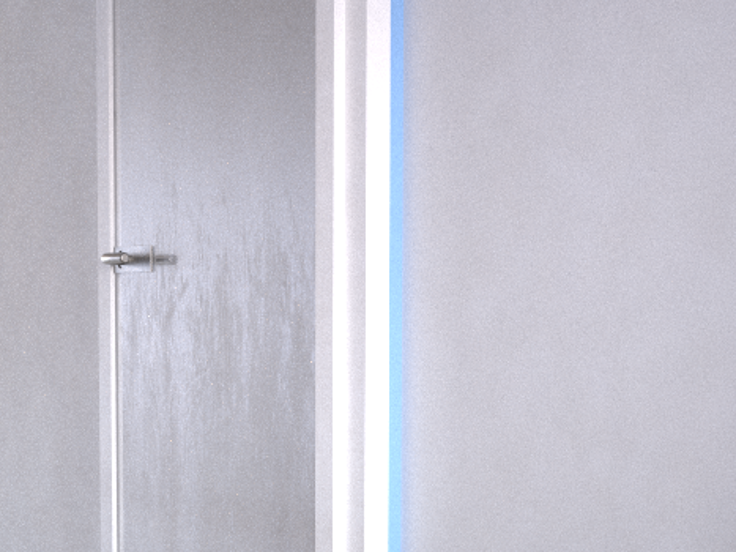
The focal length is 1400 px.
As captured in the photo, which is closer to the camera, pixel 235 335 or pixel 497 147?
pixel 497 147

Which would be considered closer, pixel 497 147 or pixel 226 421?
pixel 497 147

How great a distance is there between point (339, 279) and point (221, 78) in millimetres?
591

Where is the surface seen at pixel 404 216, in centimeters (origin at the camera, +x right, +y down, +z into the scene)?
(7, -11, 274)

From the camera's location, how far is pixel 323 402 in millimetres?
2739

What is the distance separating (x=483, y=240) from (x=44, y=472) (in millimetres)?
2120

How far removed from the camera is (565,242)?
2.36m

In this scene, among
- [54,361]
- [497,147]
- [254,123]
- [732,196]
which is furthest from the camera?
[54,361]

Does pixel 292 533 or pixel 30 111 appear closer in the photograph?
pixel 292 533

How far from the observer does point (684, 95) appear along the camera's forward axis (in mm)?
2141

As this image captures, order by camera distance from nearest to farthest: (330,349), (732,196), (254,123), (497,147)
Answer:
(732,196) < (497,147) < (330,349) < (254,123)

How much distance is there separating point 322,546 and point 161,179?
0.98m

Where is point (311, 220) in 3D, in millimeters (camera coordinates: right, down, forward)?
(-110, -108, 2799)

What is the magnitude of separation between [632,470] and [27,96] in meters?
2.66

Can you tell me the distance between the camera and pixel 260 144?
2.94 meters

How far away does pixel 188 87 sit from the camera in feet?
10.4

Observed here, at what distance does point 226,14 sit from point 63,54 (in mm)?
1176

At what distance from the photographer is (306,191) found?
9.23 ft

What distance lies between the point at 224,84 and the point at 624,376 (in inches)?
48.1

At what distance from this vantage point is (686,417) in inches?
83.3

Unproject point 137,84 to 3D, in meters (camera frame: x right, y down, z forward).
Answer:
(-0.52, -0.44, 3.33)

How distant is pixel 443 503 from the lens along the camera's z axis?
2617 mm

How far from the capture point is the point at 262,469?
2.92 meters
